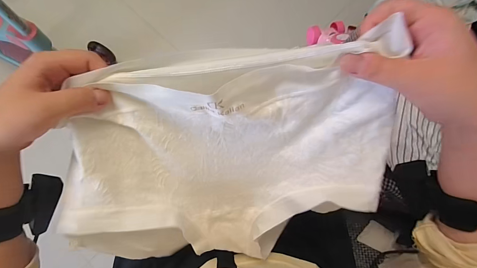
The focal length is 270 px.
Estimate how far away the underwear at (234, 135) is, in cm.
28.2
